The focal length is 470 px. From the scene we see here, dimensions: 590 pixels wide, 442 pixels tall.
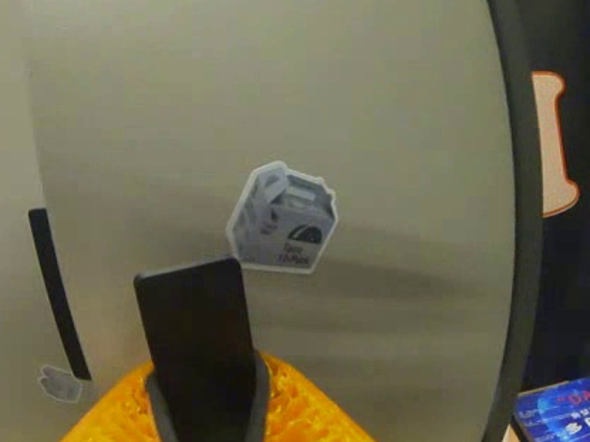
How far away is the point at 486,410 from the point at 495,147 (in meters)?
0.218

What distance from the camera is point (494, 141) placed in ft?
0.800

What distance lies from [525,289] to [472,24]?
0.187 m

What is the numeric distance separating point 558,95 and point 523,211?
0.682 meters

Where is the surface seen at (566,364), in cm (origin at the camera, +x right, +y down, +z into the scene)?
(65.3, 39.6, 89.7)

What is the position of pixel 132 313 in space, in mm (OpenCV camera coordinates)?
(-52, 36, 142)

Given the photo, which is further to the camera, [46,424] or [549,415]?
[549,415]

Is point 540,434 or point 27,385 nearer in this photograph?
point 27,385

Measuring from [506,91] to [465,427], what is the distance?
0.269 m

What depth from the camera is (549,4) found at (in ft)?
2.340

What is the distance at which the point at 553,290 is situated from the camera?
85.6cm

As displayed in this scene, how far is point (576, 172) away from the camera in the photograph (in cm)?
79.6

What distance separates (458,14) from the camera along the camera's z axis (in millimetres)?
222

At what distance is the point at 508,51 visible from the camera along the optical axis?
0.230 m

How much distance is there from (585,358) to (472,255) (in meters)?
0.945

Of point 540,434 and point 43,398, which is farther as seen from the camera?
point 540,434

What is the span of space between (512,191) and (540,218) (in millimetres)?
32

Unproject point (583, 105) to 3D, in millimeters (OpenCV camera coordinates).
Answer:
(594, -234, 762)

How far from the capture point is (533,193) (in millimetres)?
255

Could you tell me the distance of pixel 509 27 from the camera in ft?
0.746

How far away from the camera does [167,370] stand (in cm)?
11.2
